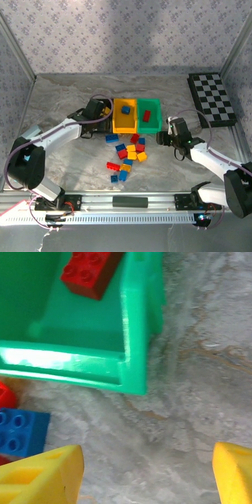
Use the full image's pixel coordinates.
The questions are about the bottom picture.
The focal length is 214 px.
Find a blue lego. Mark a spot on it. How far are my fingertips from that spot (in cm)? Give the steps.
Where the fingertips would meet: pixel (148, 454), depth ≈ 9.3 cm
Blue lego: pixel (19, 430), depth ≈ 15.2 cm
Ahead = object depth - fingertip depth = 15.2 - 9.3 = 5.9 cm
Right of the fingertips ≈ -9.2 cm
Down from the fingertips ≈ 0.5 cm
Straight-line distance = √(ahead² + right² + down²) = √(5.9² + (-9.2)² + 0.5²) = 10.9 cm
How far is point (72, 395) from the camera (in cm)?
17.1
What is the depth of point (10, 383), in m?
0.185
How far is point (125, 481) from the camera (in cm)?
14.8
